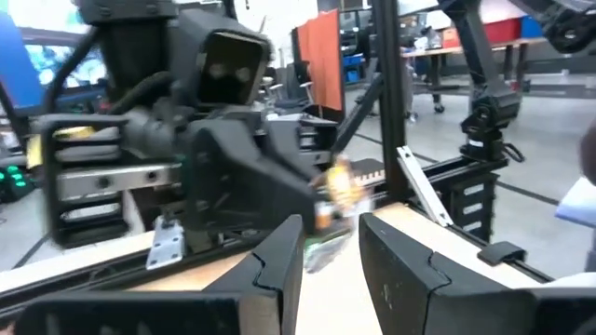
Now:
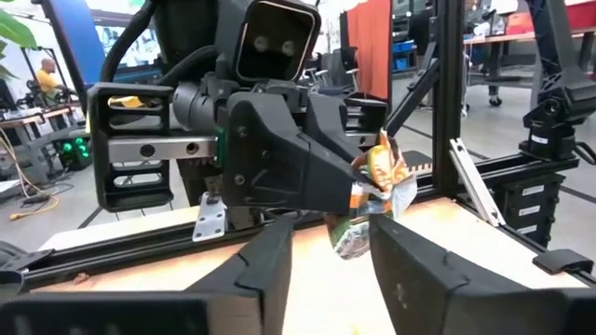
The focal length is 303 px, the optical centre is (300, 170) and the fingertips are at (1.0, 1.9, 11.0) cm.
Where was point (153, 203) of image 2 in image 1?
[109, 235]
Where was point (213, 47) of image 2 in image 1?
[166, 74]
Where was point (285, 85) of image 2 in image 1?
[241, 109]
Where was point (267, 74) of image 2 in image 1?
[223, 99]
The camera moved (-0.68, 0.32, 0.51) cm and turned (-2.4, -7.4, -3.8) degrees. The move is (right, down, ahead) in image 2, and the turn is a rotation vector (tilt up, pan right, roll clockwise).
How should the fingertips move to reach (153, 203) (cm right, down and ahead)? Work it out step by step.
Same point in image 1: (109, 235)
Lens distortion: small
Without the rotation = (109, 235) rotated by (2.4, 7.4, 3.8) degrees = (158, 207)
Parallax in x = 158 - 153 = 5 px, too small to triangulate
Estimated depth ~ 15.0 cm
Right of the camera = (x - centre x) * depth / focal length = (153 - 300) * 15.0 / 303 = -7.3 cm
Down from the camera = (y - centre y) * depth / focal length = (203 - 170) * 15.0 / 303 = 1.6 cm
From the fingertips = (right, down, depth) - fingertips = (-7.3, 1.6, 15.0) - (1.0, 1.9, 11.0) = (-8.3, -0.3, 4.0) cm
Would closing now pinch that exact spot? no
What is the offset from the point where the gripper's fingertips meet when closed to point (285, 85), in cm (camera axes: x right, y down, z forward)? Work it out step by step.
Same point in image 1: (241, 109)
Lens distortion: small
Without the rotation = (241, 109) rotated by (2.4, 7.4, 3.8) degrees = (285, 94)
Parallax in y = 94 - 85 = 9 px, too small to triangulate
Estimated depth ~ 17.8 cm
Right of the camera = (x - centre x) * depth / focal length = (285 - 300) * 17.8 / 303 = -0.9 cm
Down from the camera = (y - centre y) * depth / focal length = (85 - 170) * 17.8 / 303 = -5.0 cm
From the fingertips = (right, down, depth) - fingertips = (-0.9, -5.0, 17.8) - (1.0, 1.9, 11.0) = (-1.9, -6.9, 6.8) cm
Would closing now pinch that exact spot? no
